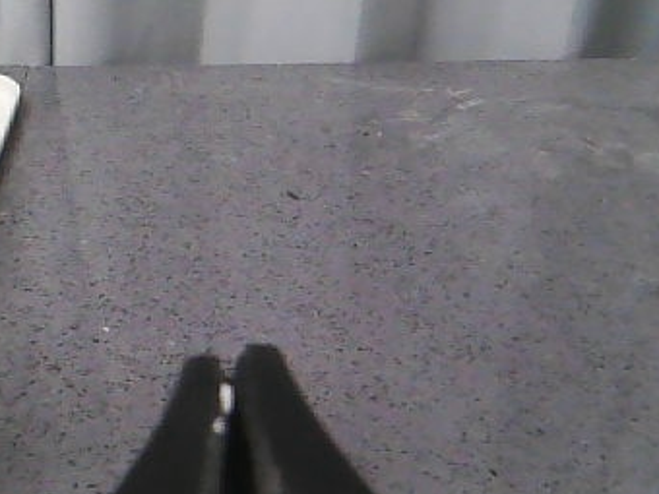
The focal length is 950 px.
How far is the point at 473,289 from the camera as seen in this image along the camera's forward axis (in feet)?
1.630

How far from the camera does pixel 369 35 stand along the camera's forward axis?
2.397 ft

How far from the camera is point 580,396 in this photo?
1.437 ft

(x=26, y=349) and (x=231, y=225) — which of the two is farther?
(x=231, y=225)

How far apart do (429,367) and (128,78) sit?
13.52 inches

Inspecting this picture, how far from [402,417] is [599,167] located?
27.3 cm

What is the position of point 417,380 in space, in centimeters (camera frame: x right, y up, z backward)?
(3.8, -5.8, -43.5)

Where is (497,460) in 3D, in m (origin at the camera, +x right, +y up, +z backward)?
(0.066, -0.084, -0.401)

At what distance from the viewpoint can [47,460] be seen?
0.374 m

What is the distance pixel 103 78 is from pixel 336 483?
2.039 feet

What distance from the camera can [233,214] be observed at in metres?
0.535

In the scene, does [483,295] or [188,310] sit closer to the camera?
[188,310]

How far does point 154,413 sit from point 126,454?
2.4 centimetres

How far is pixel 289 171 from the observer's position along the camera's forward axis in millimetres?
580

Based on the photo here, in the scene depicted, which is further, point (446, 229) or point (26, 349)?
point (446, 229)

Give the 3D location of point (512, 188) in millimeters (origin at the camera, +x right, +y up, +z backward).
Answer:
(108, 35, -585)

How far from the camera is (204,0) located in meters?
0.704

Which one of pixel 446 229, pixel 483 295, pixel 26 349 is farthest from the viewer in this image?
pixel 446 229

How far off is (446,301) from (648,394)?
97 mm

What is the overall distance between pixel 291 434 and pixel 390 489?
0.984 feet

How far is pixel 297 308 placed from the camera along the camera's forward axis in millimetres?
469

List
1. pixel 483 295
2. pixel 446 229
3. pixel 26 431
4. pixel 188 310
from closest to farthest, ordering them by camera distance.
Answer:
pixel 26 431, pixel 188 310, pixel 483 295, pixel 446 229

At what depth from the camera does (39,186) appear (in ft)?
1.766
